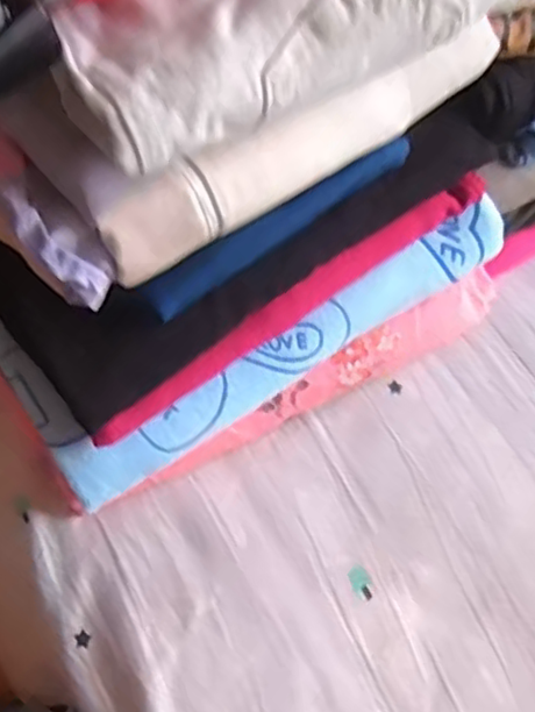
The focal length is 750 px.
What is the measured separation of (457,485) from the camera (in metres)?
0.531

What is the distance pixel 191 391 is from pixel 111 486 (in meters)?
0.074

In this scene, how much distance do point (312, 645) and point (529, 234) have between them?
0.353m

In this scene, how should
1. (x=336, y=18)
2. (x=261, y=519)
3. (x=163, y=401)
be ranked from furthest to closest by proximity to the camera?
(x=261, y=519) → (x=163, y=401) → (x=336, y=18)

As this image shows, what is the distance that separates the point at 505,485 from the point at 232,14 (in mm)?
363

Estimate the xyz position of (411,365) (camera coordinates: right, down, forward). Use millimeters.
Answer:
(106, 7, 559)

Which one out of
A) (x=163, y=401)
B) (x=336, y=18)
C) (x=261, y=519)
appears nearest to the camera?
(x=336, y=18)

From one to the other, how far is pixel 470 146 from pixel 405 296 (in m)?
0.110

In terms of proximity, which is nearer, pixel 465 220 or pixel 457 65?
pixel 457 65

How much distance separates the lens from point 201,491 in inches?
20.07

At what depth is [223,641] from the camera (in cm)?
46.7

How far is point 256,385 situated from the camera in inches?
19.13

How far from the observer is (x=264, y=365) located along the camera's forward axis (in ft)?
1.582

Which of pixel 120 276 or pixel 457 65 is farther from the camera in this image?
pixel 457 65

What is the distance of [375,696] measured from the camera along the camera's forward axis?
470 mm

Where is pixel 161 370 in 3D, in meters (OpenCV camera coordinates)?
(-0.060, 0.008, 0.424)

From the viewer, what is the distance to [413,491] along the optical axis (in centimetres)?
52.6

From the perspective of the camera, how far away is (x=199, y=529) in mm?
499

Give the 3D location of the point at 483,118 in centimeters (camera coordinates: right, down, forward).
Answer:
(14.3, -15.8, 49.2)

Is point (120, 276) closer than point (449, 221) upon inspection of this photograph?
Yes

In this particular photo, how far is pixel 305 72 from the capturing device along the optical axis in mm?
351

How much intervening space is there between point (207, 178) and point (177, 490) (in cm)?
23.0

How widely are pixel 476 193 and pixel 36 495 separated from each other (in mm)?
362
